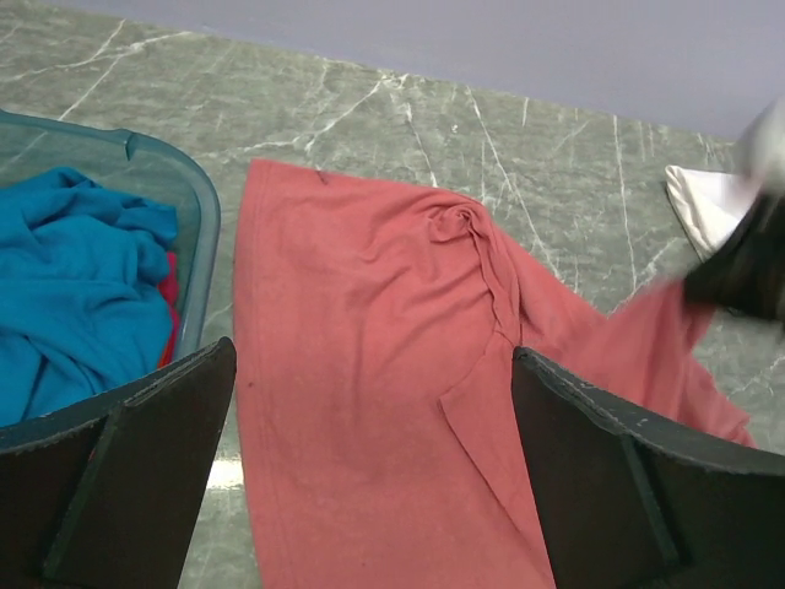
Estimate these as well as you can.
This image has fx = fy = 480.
Please report the left/right offset of the teal-blue t-shirt @ 68,288 from the gripper. No need to be exact. Spell it out. Answer: Left by one hundred eighty-two millimetres.
Please estimate how far the teal-blue t-shirt @ 68,288 lies ahead of the gripper tips along its pointing axis. No need to be exact. Spell it out. Answer: Ninety-five millimetres.
